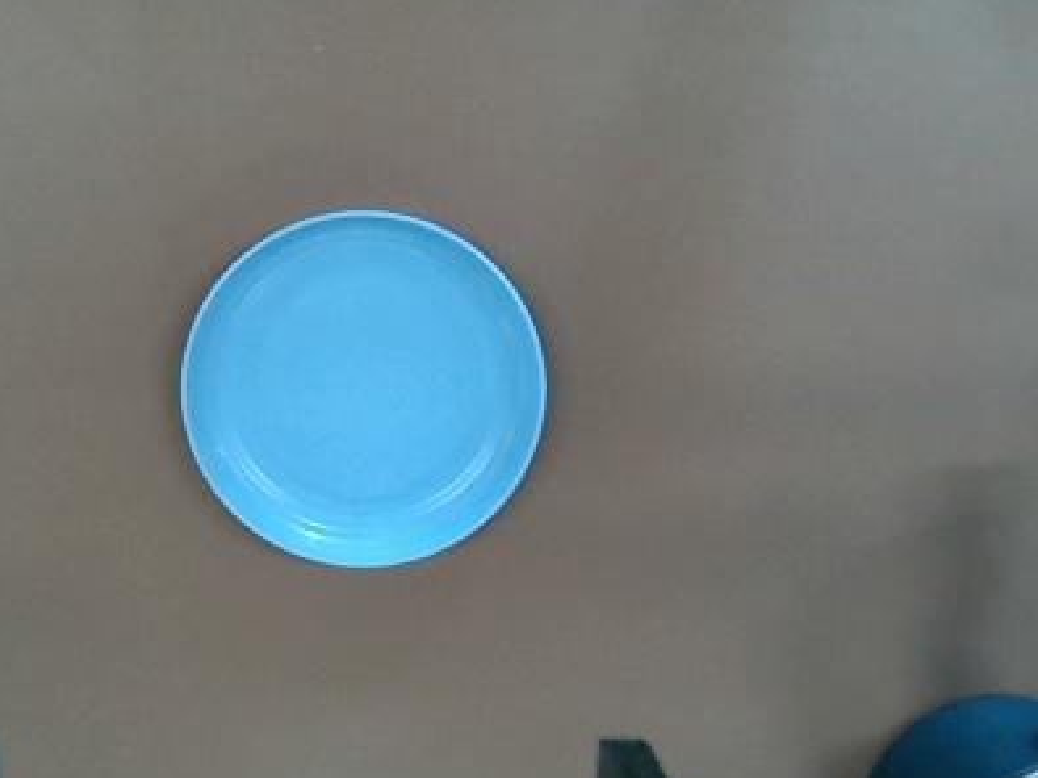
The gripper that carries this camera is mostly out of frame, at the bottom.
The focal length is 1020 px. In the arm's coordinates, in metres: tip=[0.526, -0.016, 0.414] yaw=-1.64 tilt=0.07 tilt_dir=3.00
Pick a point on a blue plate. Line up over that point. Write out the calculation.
Blue plate: at (363, 390)
Going straight down, the gripper lands at: (351, 362)
Gap right in the picture ≈ 0.006 m
Gap up in the picture ≈ -0.017 m
Picture right, in the arm's axes = (cos(yaw), sin(yaw)) = (cos(-1.64), sin(-1.64)) = (-0.069, -0.998)
Picture up, in the arm's axes = (-sin(yaw), cos(yaw)) = (0.998, -0.069)
Move = gap right · picture right + gap up · picture up = 0.006 · (-0.069, -0.998) + (-0.017) · (0.998, -0.069) = (-0.017, -0.005) m
Goal = tip + move = (0.526, -0.016) + (-0.017, -0.005) = (0.509, -0.021) m
Length of the move = √((-0.017)² + (-0.005)²) = 0.018 m
Lined up before moving (within 0.02 m)? 0.018 < 0.02, so yes
